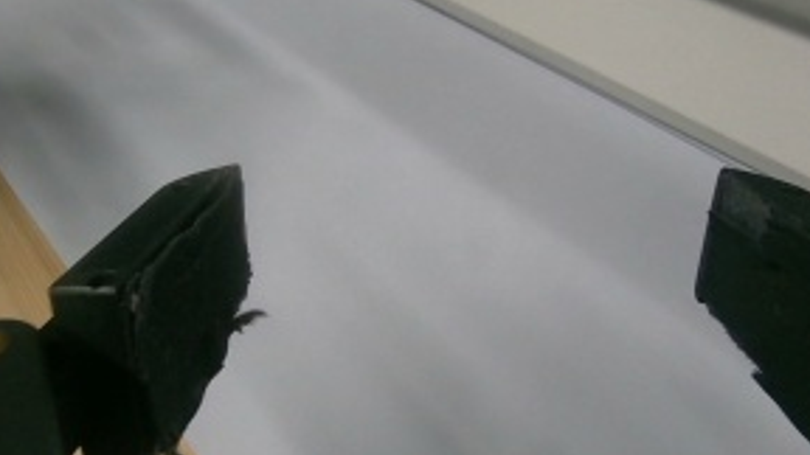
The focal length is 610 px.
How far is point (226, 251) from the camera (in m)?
0.085
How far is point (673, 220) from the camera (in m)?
0.244
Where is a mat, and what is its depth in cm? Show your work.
Pixel: (381, 206)
Edges: (195, 421), (608, 101)
Span in pixels = √((608 - 195)² + (421 - 101)²) = 522 px
Physical span ≈ 22.1 cm
Distance = focal length × physical span / span in pixels = 610 × 22.1 / 522 = 25.8 cm
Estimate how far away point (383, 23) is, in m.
0.347
